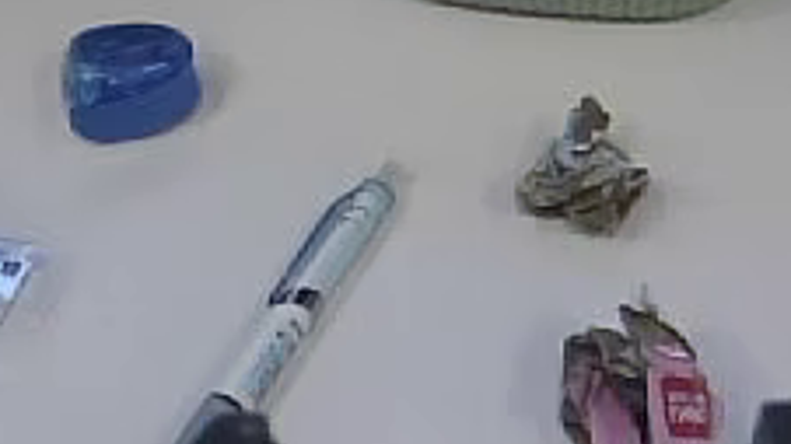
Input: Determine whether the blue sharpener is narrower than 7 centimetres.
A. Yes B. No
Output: A. Yes
